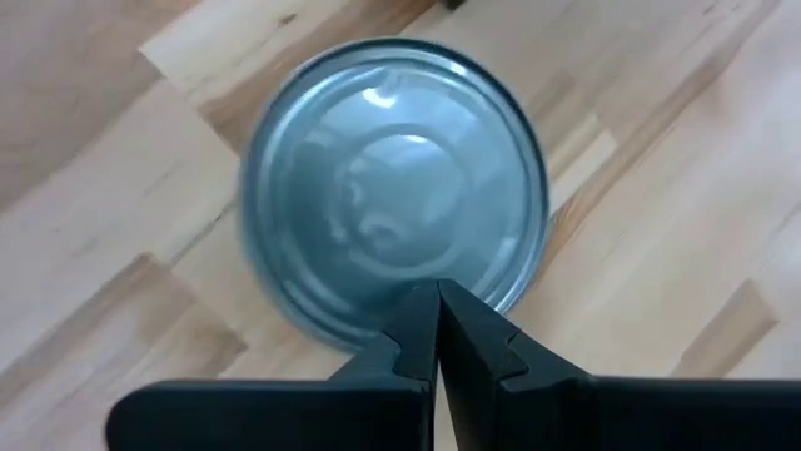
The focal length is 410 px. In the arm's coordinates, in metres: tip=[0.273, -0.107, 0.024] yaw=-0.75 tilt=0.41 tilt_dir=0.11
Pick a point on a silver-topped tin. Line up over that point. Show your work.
Silver-topped tin: pixel (396, 181)
Spot straight below the gripper: (405, 279)
Offset right in the picture ≈ -0.007 m
Offset up in the picture ≈ 0.033 m
Picture right, in the arm's axes = (cos(yaw), sin(yaw)) = (cos(-0.75), sin(-0.75)) = (0.732, -0.682)
Picture up, in the arm's axes = (-sin(yaw), cos(yaw)) = (0.682, 0.732)
Move = offset right × picture right + offset up × picture up = -0.007 × (0.732, -0.682) + 0.033 × (0.682, 0.732) = (0.017, 0.029) m
New position = tip + move = (0.273, -0.107) + (0.017, 0.029) = (0.290, -0.078) m
Length of the move = √(0.017² + 0.029²) = 0.034 m
Lined up to begin with (within 0.02 m)? 0.034 ≥ 0.02, so no
